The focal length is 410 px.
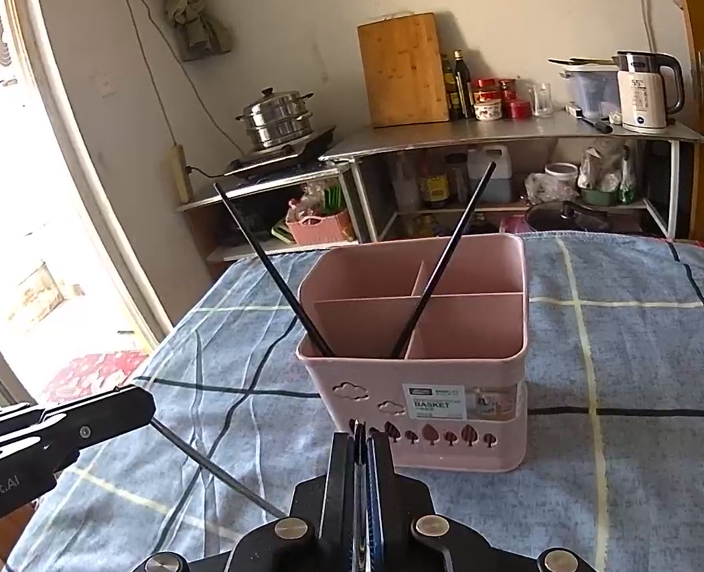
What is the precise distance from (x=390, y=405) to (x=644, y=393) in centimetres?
21.8

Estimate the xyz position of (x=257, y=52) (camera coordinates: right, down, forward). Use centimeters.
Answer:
(-40.8, -104.3, 158.0)

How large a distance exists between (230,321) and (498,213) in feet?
4.059

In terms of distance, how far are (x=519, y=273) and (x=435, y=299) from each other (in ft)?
0.204

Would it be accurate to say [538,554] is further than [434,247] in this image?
No

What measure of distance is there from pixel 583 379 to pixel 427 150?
51.96 inches

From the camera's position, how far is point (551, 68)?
4.106ft

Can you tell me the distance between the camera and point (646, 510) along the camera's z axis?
0.624 feet

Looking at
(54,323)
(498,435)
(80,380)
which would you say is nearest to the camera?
(498,435)

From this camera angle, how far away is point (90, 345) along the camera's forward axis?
2.295 metres

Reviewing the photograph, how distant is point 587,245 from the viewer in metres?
0.480

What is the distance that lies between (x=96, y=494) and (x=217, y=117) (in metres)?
1.717

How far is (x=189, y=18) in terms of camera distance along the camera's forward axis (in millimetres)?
1425

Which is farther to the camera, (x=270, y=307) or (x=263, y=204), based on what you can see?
(x=263, y=204)

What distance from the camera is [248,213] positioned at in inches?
63.55

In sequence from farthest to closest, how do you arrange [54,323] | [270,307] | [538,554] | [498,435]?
1. [54,323]
2. [270,307]
3. [498,435]
4. [538,554]

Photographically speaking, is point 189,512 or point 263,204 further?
point 263,204

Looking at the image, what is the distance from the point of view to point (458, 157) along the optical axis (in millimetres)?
1464

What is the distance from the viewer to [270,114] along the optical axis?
1.387m

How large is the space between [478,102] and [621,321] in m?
1.219

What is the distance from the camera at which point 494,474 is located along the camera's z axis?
0.852 ft

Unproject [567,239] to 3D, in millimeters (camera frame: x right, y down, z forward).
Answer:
(289, -71, 502)

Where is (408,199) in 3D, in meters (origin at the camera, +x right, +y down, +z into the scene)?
(0.220, -0.343, 1.586)
